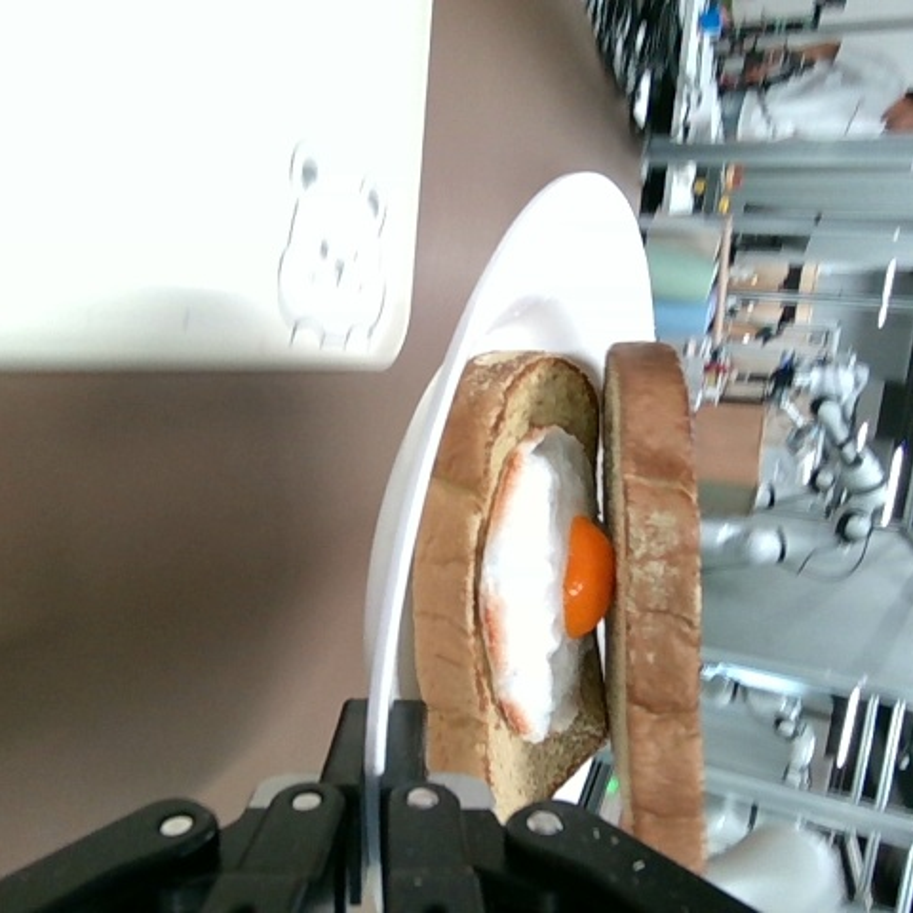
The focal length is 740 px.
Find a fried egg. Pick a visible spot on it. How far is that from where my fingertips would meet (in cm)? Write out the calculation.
Where the fingertips would meet: at (382, 743), depth ≈ 16.4 cm
Fried egg: at (584, 573), depth ≈ 20.8 cm
Forward = object depth − fingertip depth = 20.8 − 16.4 = 4.4 cm
Right of the fingertips ≈ 5.5 cm
Down from the fingertips ≈ -3.2 cm
Total distance = √(forward² + right² + down²) = √(4.4² + 5.5² + (-3.2)²) = 7.7 cm
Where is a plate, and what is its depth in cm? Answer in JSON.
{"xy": [522, 324], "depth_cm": 22.3}
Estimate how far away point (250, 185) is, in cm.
32.3
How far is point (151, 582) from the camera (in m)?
0.304
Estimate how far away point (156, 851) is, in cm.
10.3
